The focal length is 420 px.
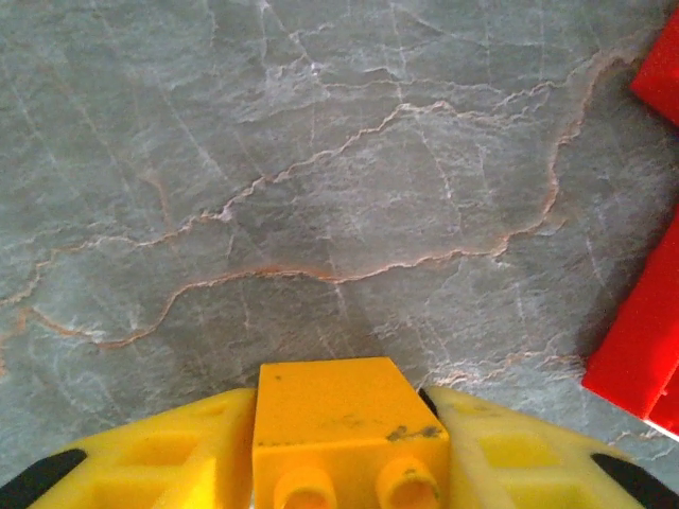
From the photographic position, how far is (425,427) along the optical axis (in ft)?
0.23

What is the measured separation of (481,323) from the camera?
0.351 feet

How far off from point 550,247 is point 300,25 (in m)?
0.08

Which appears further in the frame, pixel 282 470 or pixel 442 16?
pixel 442 16

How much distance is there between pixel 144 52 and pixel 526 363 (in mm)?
119

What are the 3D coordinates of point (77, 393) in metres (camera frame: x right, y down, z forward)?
(-0.059, 0.032, 0.095)

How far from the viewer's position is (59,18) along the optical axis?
8.7cm

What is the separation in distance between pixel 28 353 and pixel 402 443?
84 mm

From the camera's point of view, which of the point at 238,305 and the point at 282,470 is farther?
the point at 238,305

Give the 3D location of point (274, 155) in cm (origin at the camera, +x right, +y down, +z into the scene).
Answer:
(-1.4, -2.3, 9.6)

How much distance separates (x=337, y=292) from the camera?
101 mm

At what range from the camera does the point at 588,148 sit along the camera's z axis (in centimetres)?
10.7

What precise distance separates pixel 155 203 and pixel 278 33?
47 mm

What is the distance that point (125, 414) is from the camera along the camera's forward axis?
97 mm

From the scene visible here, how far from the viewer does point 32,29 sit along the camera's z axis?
0.09 meters

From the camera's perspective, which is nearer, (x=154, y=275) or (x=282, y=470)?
(x=282, y=470)

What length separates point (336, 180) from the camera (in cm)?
9.9

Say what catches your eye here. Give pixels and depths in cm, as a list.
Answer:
- yellow-orange lego [345,419]: 7.3 cm
- red lego [642,339]: 9.8 cm
